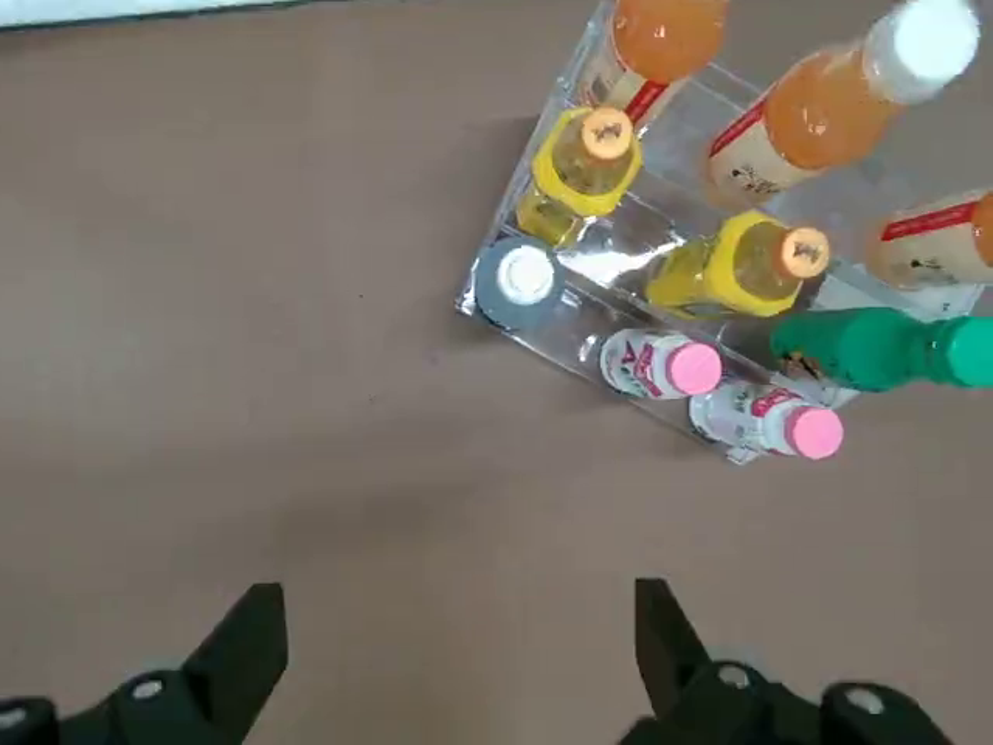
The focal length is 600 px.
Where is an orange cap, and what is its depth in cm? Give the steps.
Position in the image: (608, 132)
Opposite edges: (606, 107), (606, 159)
Size in the image = 159 − 107 = 52 px
Real size ≈ 2.8 cm
Distance from the camera = focal length × real size ÷ size in the image = 600 × 2.8 ÷ 52 = 32.3 cm
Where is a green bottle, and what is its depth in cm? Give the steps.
Position in the image: (860, 348)
Opposite edges: (882, 308), (882, 390)
Size in the image = 390 − 308 = 82 px
Real size ≈ 5.9 cm
Distance from the camera = focal length × real size ÷ size in the image = 600 × 5.9 ÷ 82 = 43.2 cm
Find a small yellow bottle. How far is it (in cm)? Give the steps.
Position in the image: (750, 270)
Opposite edges: (736, 216), (738, 313)
Size in the image = √((738 − 736)² + (313 − 216)²) = 97 px
Real size ≈ 6.2 cm
Distance from the camera = focal length × real size ÷ size in the image = 600 × 6.2 ÷ 97 = 38.4 cm
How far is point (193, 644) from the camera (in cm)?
64.3
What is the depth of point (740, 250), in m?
0.376
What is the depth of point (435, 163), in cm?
62.5
